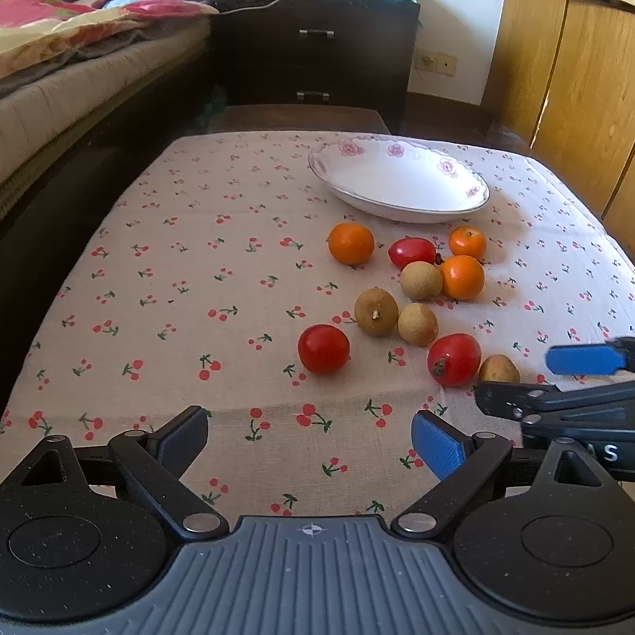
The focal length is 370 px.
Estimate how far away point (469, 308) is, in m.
0.258
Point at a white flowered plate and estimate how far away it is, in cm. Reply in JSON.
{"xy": [398, 179], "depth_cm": 37.6}
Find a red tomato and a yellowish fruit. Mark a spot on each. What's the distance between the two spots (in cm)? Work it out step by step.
Red tomato: at (455, 355), depth ≈ 19.7 cm
Yellowish fruit: at (416, 325), depth ≈ 21.7 cm
Offset in the image plane ≈ 2.5 cm
Depth offset = 21.7 - 19.7 = 2.0 cm
Distance = √(offset in the image plane² + depth offset²) = √(2.5² + 2.0²) = 3.2 cm
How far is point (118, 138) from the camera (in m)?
0.374
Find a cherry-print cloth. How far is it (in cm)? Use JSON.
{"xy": [191, 296], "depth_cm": 24.5}
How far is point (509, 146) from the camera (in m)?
1.099
